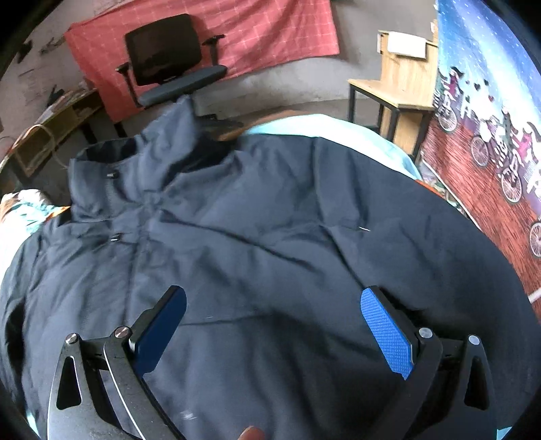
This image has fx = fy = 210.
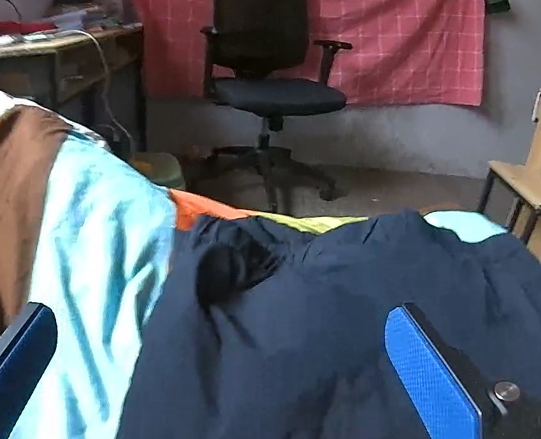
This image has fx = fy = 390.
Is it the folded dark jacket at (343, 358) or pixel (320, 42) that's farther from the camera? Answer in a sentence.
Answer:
Measured from the camera, the farther of the folded dark jacket at (343, 358) and pixel (320, 42) is pixel (320, 42).
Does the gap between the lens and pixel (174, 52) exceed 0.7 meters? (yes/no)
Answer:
Yes
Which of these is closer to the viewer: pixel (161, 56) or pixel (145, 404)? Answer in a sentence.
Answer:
Between pixel (161, 56) and pixel (145, 404), the one more in the foreground is pixel (145, 404).
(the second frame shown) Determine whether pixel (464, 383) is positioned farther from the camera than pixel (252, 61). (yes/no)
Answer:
No
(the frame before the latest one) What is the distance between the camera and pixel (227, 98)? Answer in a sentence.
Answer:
Seen from the camera, pixel (227, 98) lies at a depth of 1.335 meters.
